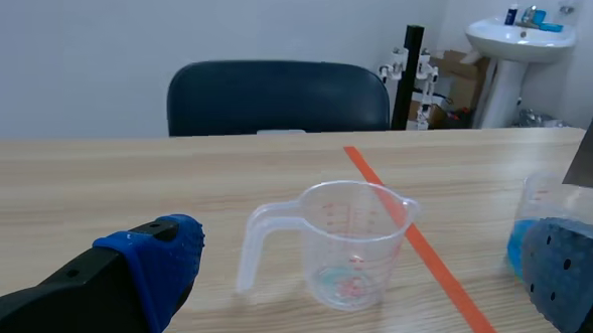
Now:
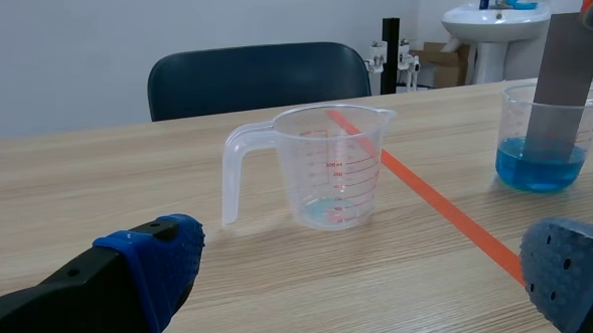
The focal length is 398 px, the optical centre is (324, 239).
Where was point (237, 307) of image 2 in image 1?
out of view
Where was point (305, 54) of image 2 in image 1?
[329, 77]
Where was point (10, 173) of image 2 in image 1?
[26, 189]
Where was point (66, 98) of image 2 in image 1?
[79, 72]
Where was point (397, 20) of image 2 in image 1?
[421, 29]
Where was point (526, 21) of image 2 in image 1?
[549, 45]
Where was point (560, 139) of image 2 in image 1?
hidden
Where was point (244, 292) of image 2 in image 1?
out of view
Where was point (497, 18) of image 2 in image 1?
[521, 37]
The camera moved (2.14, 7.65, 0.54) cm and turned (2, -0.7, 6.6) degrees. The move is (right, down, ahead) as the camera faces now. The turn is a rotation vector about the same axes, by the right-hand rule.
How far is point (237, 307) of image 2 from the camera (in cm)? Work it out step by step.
Match in image 1: out of view, so can't triangulate
Depth by eye ≈ 26.0 cm
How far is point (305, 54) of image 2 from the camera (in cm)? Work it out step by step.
Match in image 1: (329, 77)
Lens distortion: small
With the camera's turn undone = (329, 77) rotated by (-2, 0.7, -6.6) degrees = (316, 93)
Parallax in y = 93 − 54 = 39 px
Pixels from centre = 93 − 239 = -146 px
Depth = (focal length × move down − pixels from centre × move ahead) / parallax = (398 × 7.65 − (-146) × 0.54) / 39 = (3044.7 − (-78.84)) / 39 = 3123.54 / 39 = 80.1 cm
